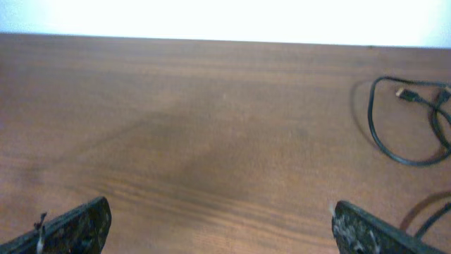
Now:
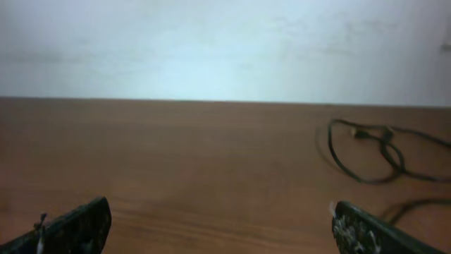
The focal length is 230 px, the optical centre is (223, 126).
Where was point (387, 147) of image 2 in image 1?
[439, 115]
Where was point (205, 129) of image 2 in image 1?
[223, 82]
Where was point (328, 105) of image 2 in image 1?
[372, 47]
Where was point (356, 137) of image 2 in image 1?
[401, 98]
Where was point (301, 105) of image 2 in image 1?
[337, 47]
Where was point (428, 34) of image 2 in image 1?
out of view
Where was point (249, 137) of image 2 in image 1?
[273, 94]
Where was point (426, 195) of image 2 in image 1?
out of view
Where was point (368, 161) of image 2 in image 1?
[412, 134]
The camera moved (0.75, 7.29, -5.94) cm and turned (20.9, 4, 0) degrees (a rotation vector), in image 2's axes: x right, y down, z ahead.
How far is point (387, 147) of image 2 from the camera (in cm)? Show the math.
Match in image 1: (439, 115)
Lens distortion: small
Without the rotation = (439, 115) rotated by (-20.9, -4, 0) degrees = (420, 199)
Parallax in y = 199 - 147 = 52 px
Pixels from centre = 199 - 126 = 73 px
Depth = (focal length * move down - pixels from centre * move ahead) / parallax = (230 * 7.29 - 73 * (-5.94)) / 52 = (1676.7 - (-433.62)) / 52 = 2110.32 / 52 = 40.6 cm
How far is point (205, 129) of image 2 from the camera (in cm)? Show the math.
Match in image 1: (223, 82)
Lens distortion: small
Without the rotation = (223, 82) rotated by (-20.9, -4, 0) degrees = (207, 167)
Parallax in y = 167 - 129 = 38 px
Pixels from centre = 167 - 126 = 41 px
Depth = (focal length * move down - pixels from centre * move ahead) / parallax = (230 * 7.29 - 41 * (-5.94)) / 38 = (1676.7 - (-243.54)) / 38 = 1920.24 / 38 = 50.5 cm
